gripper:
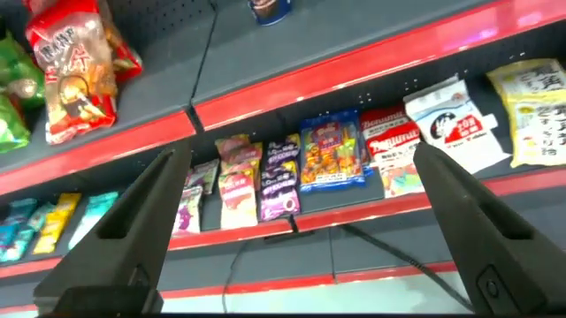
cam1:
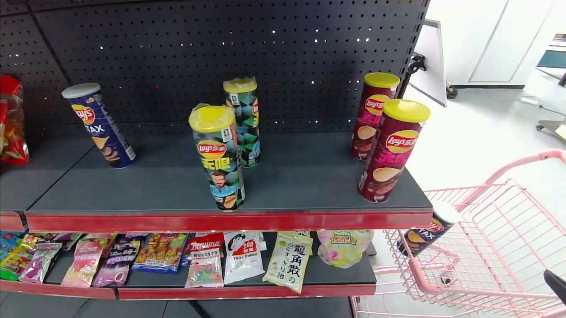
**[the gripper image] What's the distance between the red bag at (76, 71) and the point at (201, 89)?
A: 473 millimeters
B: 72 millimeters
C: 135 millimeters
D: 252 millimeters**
D

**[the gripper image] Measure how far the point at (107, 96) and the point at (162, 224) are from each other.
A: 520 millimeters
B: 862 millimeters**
A

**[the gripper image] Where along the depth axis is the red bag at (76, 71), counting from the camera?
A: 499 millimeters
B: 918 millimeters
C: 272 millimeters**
A

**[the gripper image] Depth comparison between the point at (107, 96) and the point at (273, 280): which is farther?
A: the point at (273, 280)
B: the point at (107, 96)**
A

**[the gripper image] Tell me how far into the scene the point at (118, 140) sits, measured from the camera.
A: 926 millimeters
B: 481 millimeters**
B

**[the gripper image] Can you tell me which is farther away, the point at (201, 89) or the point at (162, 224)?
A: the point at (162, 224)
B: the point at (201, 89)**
B

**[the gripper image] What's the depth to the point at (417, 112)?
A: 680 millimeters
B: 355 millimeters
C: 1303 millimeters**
A

